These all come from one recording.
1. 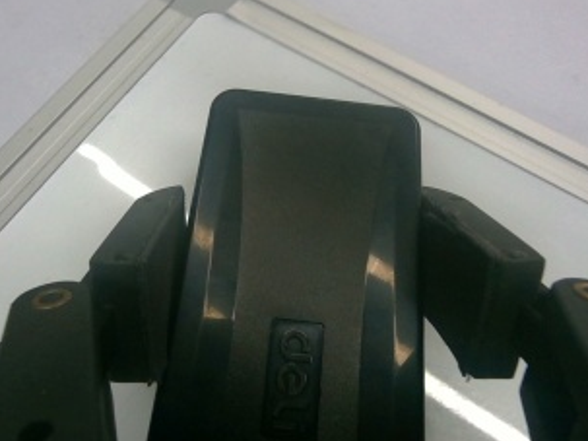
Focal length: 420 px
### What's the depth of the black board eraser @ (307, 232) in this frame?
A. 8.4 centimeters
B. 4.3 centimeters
A

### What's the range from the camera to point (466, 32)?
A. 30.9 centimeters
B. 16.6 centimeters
B

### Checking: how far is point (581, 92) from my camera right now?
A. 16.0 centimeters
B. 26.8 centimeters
A

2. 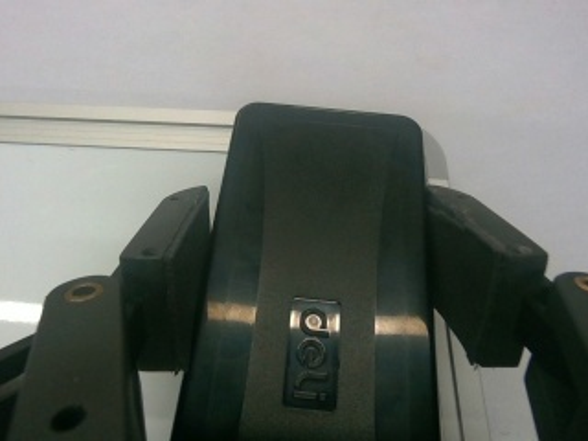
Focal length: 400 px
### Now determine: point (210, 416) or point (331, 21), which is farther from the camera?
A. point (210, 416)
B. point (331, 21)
B

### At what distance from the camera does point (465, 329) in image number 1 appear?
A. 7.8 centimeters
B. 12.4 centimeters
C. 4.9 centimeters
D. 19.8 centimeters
A

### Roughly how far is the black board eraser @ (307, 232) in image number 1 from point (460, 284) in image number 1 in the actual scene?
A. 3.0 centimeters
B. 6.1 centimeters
A

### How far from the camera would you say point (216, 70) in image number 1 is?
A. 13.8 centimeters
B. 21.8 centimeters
A

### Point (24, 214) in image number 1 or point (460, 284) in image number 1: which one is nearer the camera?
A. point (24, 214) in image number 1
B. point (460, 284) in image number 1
B

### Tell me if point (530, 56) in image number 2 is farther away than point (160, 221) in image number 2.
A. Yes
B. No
A

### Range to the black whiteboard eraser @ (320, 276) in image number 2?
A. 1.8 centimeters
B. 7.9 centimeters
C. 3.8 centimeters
B

